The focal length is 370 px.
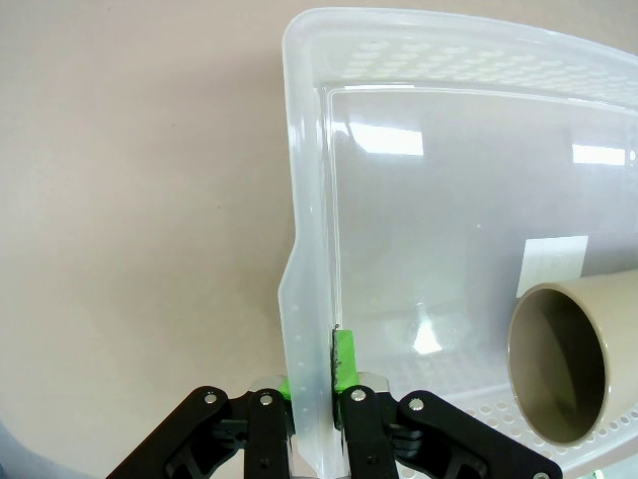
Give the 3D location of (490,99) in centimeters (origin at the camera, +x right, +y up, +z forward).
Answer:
(9.1, 7.5, 17.1)

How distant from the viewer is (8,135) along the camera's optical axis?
7.53 inches

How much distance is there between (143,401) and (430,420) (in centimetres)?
25.6

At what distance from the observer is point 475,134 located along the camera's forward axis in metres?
0.179

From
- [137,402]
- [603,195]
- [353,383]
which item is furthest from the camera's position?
[137,402]

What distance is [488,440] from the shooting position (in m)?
0.079

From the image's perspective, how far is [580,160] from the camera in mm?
177

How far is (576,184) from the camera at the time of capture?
0.182 meters

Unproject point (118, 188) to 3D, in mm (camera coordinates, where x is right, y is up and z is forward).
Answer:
(-122, 31, 201)

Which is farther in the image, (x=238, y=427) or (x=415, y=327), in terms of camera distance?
(x=415, y=327)

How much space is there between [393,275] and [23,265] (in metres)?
0.279

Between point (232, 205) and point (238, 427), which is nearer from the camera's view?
point (238, 427)

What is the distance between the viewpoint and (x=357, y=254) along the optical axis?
0.201 meters

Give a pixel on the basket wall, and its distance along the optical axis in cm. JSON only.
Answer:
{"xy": [309, 230], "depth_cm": 10.0}

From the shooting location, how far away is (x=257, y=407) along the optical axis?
98 millimetres

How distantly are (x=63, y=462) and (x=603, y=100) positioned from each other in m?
0.630

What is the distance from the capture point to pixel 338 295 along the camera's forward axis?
0.207 meters

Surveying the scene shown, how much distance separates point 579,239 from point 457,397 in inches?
5.28
